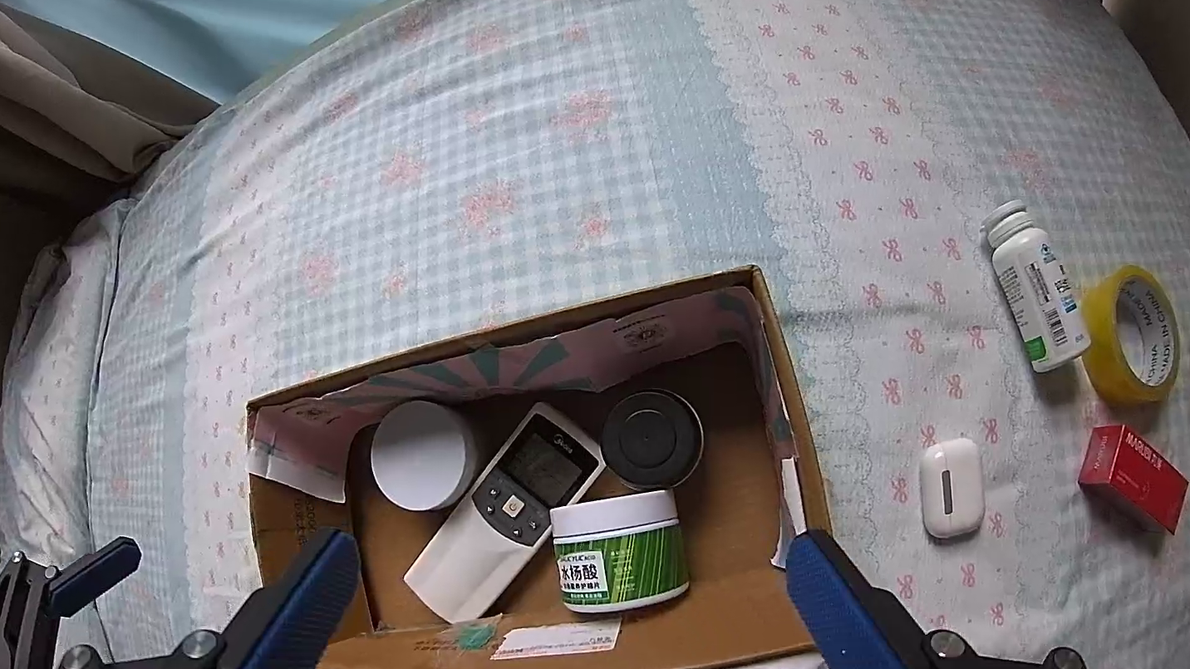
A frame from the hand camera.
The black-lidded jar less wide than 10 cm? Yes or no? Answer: yes
